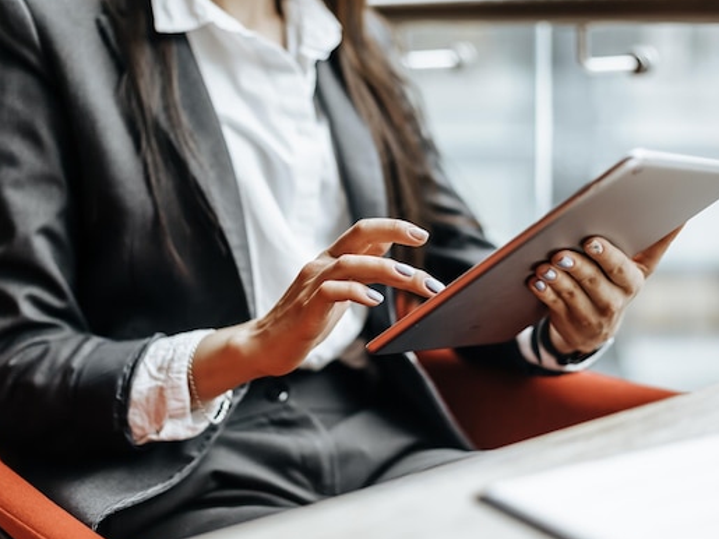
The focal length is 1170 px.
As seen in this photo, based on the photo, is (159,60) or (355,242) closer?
(355,242)

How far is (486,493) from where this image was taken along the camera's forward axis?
66cm

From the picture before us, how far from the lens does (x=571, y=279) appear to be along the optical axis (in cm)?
108

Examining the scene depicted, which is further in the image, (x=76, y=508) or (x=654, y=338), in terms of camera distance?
(x=654, y=338)

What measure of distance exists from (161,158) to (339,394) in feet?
1.11

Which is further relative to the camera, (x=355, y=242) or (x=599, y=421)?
(x=355, y=242)

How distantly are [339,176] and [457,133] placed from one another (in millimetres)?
1258

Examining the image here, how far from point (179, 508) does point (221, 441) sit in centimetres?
9

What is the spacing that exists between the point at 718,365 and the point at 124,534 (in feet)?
4.70

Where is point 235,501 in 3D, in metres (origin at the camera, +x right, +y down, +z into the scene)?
(-0.13, 0.24, 1.20)

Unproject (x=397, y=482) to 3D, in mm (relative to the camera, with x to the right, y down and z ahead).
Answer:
(22, 122, 671)

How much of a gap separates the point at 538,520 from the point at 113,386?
1.99 feet

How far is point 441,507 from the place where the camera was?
25.3 inches

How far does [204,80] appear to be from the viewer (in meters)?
1.35

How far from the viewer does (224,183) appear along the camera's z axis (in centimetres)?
128

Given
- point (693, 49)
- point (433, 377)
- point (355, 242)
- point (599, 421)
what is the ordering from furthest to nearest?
1. point (693, 49)
2. point (433, 377)
3. point (355, 242)
4. point (599, 421)

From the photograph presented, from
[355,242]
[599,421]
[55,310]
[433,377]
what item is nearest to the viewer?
[599,421]

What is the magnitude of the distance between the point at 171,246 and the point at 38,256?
0.45ft

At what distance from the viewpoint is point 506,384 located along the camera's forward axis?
143 centimetres

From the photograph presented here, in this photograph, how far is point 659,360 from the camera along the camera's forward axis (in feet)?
7.69

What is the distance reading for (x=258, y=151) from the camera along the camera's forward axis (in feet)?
4.44

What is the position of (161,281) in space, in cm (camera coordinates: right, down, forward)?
(-21, 1, 125)

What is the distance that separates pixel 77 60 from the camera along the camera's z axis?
1243 mm
